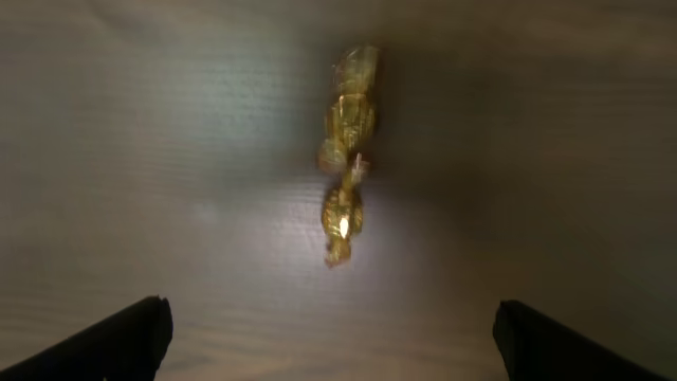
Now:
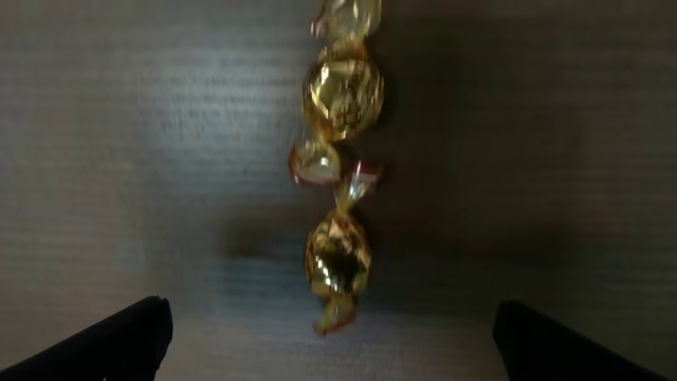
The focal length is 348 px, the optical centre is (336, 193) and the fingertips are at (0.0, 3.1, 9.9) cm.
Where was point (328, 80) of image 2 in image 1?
[342, 115]
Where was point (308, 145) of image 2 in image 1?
[327, 141]
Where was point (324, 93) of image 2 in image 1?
[339, 122]
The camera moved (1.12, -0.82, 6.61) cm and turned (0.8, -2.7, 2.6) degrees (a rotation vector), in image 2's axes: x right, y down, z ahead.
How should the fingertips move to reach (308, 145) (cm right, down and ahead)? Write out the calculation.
Same point in image 1: (327, 141)
Lens distortion: small
Without the rotation = (327, 141) rotated by (-0.8, 2.7, -2.6) degrees = (341, 146)
Disparity in x = 341 - 308 = 33 px
Pixels from centre = 341 - 336 = 5 px
Depth = (focal length × move right - pixels from centre × move ahead) / disparity = (348 × 1.12 - 5 × 6.61) / 33 = (389.76 - 33.05) / 33 = 356.71 / 33 = 10.8 cm
Right of the camera = (x - centre x) × depth / focal length = (308 - 336) × 10.8 / 348 = -0.9 cm
Down from the camera = (y - centre y) × depth / focal length = (145 - 193) × 10.8 / 348 = -1.5 cm
From the fingertips = (right, down, depth) - fingertips = (-0.9, -1.5, 10.8) - (0.0, 3.1, 9.9) = (-0.9, -4.6, 0.9) cm
Between the fingers? no
